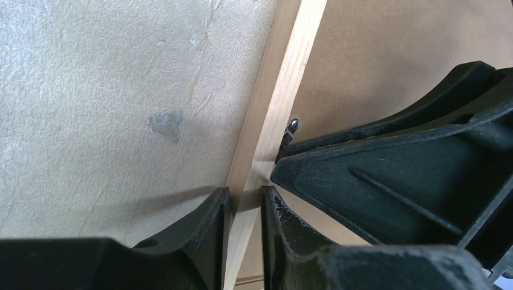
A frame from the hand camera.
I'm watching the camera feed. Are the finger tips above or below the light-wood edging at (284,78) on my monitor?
below

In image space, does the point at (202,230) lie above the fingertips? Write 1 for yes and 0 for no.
0

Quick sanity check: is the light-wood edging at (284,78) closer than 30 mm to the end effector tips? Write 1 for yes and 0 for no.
0

